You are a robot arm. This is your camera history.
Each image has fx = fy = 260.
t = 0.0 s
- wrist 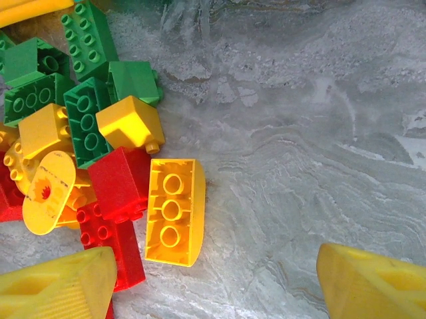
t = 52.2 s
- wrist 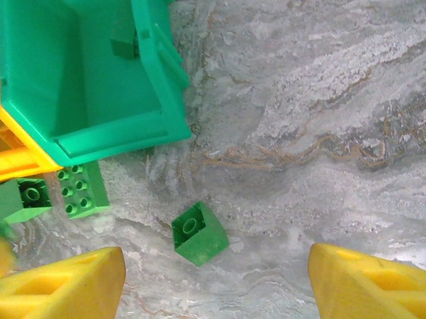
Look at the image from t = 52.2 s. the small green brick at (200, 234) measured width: 4 centimeters
